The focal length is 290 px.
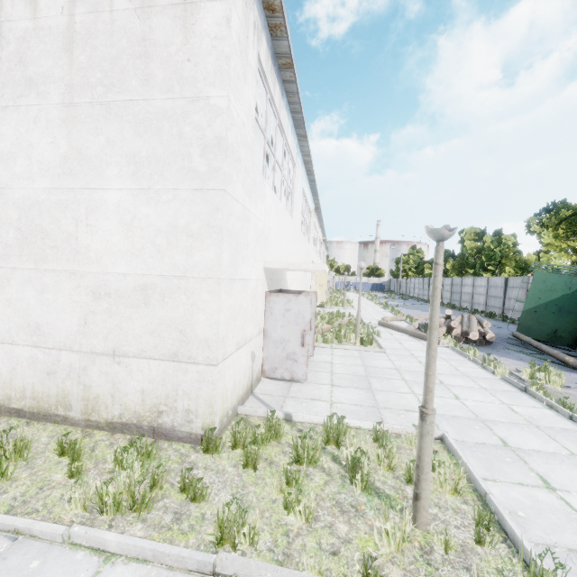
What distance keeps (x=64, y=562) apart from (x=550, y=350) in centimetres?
1495

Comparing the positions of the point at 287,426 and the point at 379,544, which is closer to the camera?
the point at 379,544

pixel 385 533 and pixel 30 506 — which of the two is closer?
pixel 385 533

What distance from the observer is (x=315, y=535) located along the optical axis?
3.03 m

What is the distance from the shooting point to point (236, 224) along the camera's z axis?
16.2 ft

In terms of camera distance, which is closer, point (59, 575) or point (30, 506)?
point (59, 575)

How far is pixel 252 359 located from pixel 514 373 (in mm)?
8211

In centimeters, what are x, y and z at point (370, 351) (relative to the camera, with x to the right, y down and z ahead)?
(313, 241, 1108)

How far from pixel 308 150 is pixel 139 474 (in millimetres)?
11836

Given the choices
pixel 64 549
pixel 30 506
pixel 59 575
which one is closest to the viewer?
pixel 59 575

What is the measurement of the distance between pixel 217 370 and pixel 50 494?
2.31 meters

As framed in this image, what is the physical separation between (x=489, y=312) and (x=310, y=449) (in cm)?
2797

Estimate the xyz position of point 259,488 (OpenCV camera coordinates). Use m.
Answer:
(-0.37, 2.54, 3.67)

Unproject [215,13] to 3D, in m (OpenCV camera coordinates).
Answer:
(-1.08, -4.05, 4.25)

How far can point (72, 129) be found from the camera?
15.3 feet

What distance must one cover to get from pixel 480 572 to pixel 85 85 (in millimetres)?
8031

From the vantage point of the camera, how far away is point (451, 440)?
4770 mm

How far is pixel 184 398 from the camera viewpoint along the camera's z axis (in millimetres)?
4516

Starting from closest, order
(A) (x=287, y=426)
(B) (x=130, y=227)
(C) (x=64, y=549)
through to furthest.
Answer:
(C) (x=64, y=549), (B) (x=130, y=227), (A) (x=287, y=426)

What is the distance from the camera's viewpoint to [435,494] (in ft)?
12.2

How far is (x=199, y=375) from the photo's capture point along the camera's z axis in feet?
14.6

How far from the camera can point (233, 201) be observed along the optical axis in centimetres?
475

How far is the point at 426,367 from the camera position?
315cm
